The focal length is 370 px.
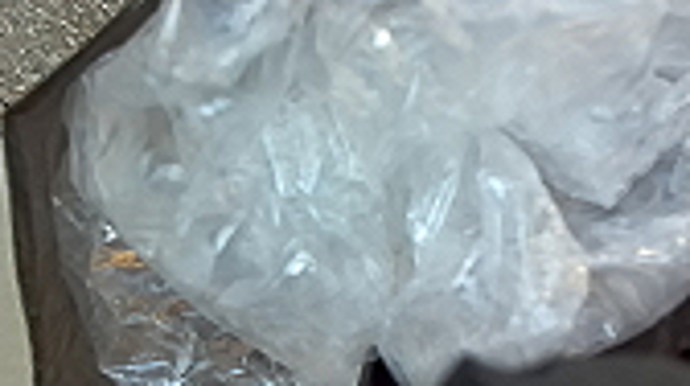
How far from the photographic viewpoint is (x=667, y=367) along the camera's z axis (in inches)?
2.65

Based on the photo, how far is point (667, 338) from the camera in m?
0.150

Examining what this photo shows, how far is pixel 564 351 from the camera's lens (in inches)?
4.93

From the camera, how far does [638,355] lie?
0.478ft

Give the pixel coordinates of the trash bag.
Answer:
[297,195]

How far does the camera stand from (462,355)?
11.7 centimetres
